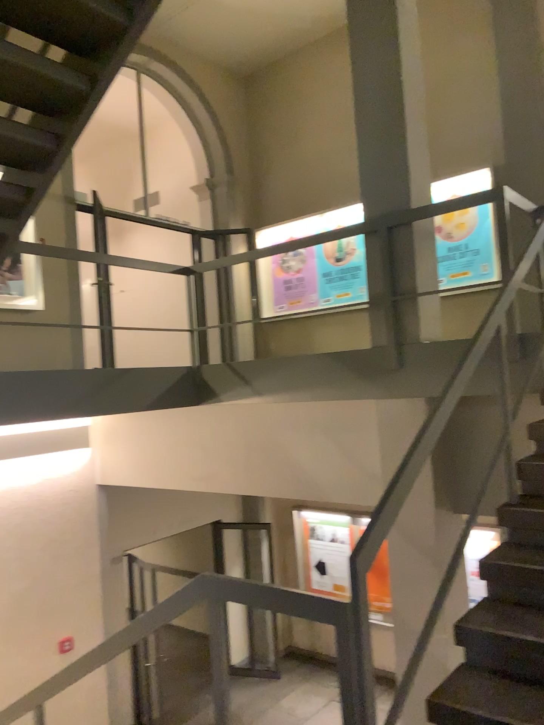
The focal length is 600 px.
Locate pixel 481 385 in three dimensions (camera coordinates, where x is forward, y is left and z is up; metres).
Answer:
(3.78, -1.32, -0.19)

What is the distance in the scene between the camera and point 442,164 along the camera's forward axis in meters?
4.24

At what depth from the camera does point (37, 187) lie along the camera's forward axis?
9.29ft

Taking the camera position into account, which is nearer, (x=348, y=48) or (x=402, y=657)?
(x=402, y=657)

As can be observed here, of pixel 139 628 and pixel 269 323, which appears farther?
pixel 269 323

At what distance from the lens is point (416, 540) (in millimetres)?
3953

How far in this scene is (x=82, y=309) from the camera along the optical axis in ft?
14.6

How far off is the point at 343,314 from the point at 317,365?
0.49 metres

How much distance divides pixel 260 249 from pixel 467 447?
83.5 inches

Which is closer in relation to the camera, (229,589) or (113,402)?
(229,589)

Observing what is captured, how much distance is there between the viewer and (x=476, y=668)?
7.27 feet

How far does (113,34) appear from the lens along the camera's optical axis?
97.8 inches

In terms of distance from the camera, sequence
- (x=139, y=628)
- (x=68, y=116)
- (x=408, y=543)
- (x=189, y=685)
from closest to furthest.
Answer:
(x=189, y=685)
(x=139, y=628)
(x=68, y=116)
(x=408, y=543)

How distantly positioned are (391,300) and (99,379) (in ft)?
7.41

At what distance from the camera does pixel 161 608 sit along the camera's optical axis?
2258mm

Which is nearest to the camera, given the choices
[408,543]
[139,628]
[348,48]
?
[139,628]

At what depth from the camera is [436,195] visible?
4.13 meters

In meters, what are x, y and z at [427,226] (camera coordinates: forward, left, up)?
(4.09, -1.06, 0.87)

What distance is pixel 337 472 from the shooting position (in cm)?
477

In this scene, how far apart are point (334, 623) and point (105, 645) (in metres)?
1.07

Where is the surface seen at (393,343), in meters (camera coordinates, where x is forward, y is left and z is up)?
(4.18, -0.85, 0.08)

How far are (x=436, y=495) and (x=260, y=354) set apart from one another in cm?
168

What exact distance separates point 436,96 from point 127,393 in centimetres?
317
